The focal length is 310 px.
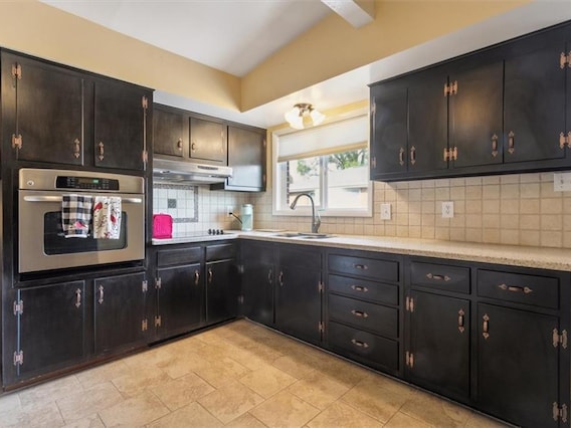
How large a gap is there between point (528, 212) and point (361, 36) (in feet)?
5.58

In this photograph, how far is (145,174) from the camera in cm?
266

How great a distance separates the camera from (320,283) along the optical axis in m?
2.58

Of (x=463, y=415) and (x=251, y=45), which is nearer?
(x=463, y=415)

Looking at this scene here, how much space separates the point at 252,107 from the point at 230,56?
0.51 meters

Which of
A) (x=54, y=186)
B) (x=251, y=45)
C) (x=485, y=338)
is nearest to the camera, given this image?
(x=485, y=338)

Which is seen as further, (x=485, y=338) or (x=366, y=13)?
(x=366, y=13)

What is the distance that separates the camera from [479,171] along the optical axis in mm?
2061

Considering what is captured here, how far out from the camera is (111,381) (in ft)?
6.95

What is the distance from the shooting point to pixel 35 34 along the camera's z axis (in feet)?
6.81

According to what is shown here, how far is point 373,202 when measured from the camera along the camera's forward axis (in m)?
2.93

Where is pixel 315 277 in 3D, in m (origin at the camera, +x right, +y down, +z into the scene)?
(0.25, 0.54, 2.61)

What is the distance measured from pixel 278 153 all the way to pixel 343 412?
2.88m

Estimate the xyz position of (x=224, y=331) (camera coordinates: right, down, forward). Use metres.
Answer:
(-0.60, 1.15, 3.04)

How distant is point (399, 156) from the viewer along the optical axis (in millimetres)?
2415

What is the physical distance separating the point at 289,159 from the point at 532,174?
2.36 meters

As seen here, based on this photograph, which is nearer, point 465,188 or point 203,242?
point 465,188

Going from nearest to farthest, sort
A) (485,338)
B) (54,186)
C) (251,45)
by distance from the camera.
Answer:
(485,338) → (54,186) → (251,45)

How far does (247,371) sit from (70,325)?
133cm

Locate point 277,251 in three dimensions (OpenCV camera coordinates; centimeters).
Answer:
(-7, 36, 292)

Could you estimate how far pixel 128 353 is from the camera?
254 centimetres

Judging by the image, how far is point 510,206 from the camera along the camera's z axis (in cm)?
217

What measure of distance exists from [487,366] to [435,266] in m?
0.59
